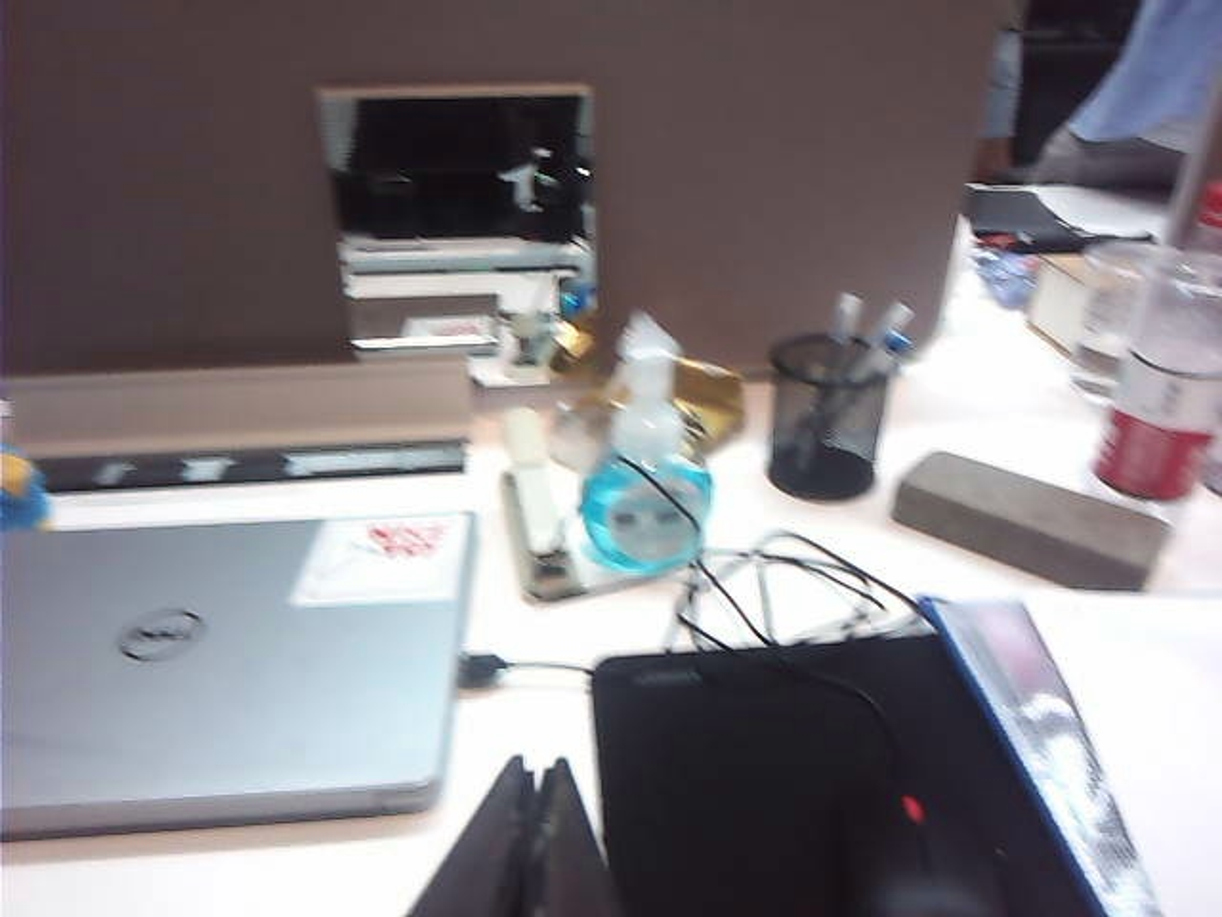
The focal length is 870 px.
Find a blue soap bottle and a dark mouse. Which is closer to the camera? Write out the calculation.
Blue soap bottle: at (642, 533), depth ≈ 54.4 cm
Dark mouse: at (913, 864), depth ≈ 34.8 cm
Comparison: 34.8 < 54.4
Closer to the camera: dark mouse
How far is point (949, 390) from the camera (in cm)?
81.3
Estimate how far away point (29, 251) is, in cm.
68.6
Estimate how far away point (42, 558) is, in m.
0.537
